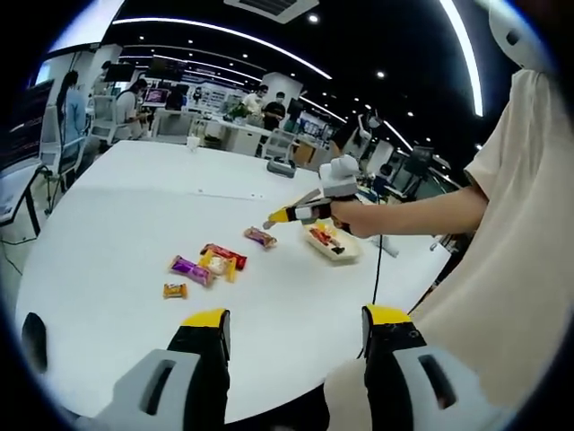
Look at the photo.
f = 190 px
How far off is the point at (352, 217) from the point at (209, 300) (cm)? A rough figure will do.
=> 29 cm
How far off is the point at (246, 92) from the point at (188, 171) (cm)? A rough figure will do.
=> 592 cm
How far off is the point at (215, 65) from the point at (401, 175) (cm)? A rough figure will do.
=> 683 cm
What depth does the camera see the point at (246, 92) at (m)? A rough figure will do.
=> 4.94 m
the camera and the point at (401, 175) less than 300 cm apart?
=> no
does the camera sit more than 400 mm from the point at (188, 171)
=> yes
